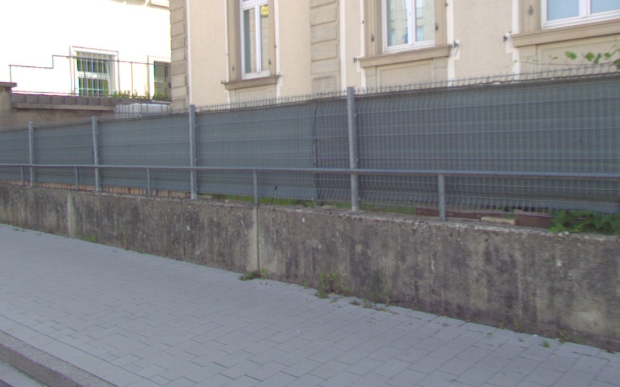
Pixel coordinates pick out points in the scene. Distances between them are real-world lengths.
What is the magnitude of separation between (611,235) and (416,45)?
15.6 ft

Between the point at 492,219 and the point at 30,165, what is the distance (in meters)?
8.70

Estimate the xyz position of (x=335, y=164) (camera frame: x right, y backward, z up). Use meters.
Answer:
(0.24, -5.16, 0.26)

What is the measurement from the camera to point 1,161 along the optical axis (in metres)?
11.4

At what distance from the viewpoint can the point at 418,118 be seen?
4661 mm

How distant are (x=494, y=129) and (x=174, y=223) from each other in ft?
13.6

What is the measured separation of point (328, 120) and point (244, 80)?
5964 millimetres

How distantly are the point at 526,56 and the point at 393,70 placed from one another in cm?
199

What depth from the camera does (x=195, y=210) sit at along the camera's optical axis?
6.61 m

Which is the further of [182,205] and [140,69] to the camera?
[140,69]

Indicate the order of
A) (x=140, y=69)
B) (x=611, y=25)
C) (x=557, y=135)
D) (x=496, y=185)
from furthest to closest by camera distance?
(x=140, y=69), (x=611, y=25), (x=496, y=185), (x=557, y=135)

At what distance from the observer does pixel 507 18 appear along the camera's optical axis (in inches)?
270

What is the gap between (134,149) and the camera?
7.88m

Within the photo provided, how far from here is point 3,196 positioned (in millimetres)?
10937

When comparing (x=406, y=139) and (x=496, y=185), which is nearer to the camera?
(x=496, y=185)

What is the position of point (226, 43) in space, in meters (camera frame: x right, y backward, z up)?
(-1.70, -11.35, 2.99)

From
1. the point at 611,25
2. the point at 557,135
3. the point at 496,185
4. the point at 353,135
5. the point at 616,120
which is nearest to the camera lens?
the point at 616,120

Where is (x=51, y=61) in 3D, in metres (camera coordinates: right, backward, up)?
(-7.16, -15.51, 3.56)

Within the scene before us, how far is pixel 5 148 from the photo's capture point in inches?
445

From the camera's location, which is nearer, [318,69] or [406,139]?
[406,139]

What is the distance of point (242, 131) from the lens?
6.23 meters

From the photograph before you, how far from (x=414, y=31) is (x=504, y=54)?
1.56m

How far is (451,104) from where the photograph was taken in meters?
4.45
